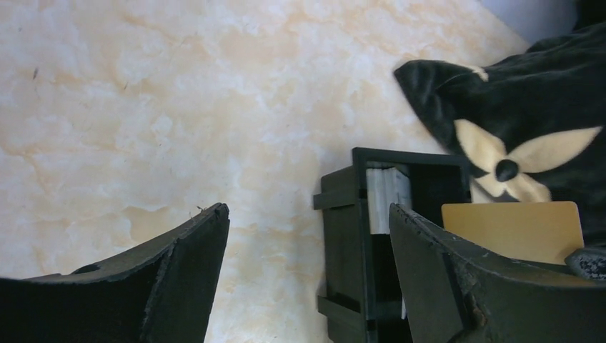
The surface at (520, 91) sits 0.33m from the camera.
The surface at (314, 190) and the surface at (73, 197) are 0.19m apart.
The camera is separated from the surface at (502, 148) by 0.35m.
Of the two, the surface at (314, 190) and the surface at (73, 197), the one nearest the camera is the surface at (73, 197).
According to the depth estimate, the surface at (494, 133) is 0.35m from the camera.
